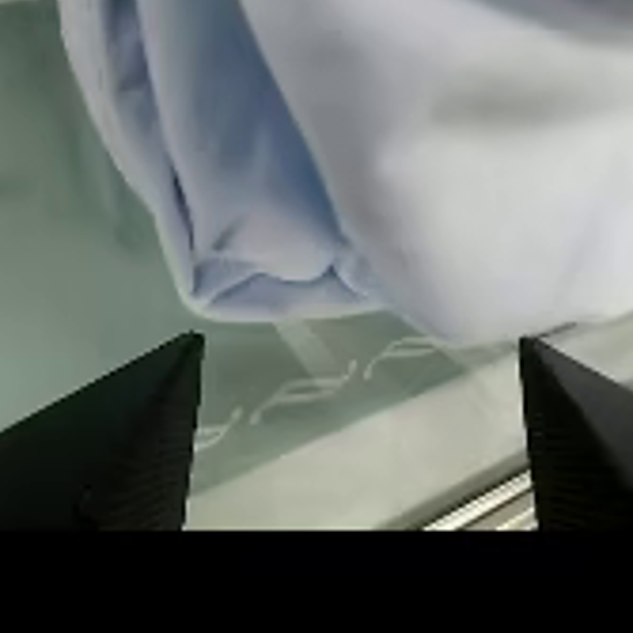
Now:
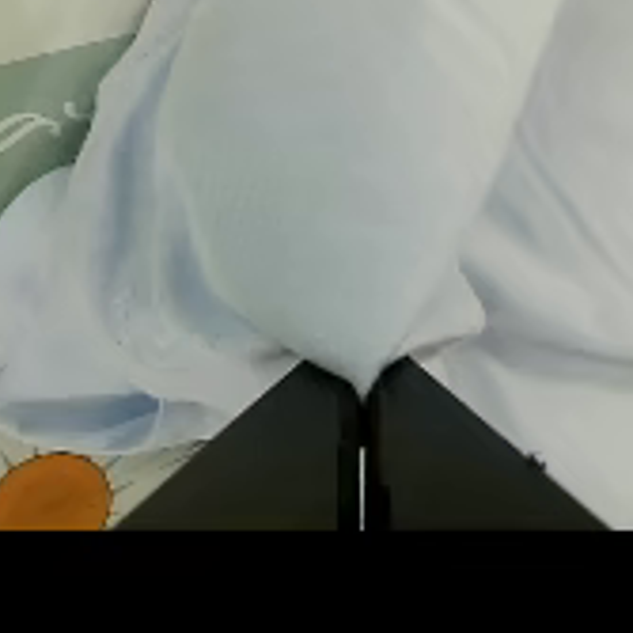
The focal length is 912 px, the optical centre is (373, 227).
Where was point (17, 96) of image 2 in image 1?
out of view
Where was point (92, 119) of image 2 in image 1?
out of view
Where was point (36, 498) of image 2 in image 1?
out of view
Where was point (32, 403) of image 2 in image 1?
out of view
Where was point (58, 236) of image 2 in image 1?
out of view
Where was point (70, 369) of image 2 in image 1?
out of view
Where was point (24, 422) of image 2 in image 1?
out of view
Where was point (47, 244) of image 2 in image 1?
out of view
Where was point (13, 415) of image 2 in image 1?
out of view
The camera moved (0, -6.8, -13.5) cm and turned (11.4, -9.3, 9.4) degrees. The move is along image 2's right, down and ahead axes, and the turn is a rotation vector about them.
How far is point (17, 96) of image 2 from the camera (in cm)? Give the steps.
Match in image 1: out of view, so can't triangulate
Depth by eye ≈ 25.3 cm
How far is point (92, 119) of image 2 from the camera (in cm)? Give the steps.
Match in image 1: out of view, so can't triangulate
Depth by eye ≈ 26.3 cm
